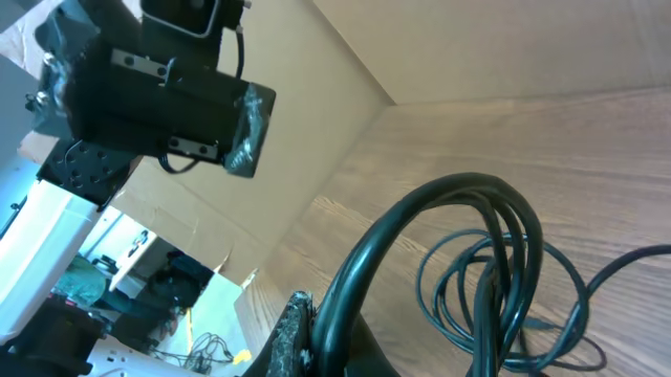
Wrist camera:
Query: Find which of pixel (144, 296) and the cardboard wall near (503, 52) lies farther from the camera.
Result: pixel (144, 296)
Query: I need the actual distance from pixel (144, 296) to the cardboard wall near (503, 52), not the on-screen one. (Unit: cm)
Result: 357.9
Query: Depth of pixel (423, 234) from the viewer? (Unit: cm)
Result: 65.4
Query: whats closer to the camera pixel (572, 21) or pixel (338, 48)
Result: pixel (572, 21)
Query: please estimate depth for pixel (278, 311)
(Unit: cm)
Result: 83.6
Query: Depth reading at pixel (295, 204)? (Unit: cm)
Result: 107.3
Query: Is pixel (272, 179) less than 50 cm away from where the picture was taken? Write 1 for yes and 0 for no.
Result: 0
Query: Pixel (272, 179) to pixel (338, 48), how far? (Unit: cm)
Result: 44.8
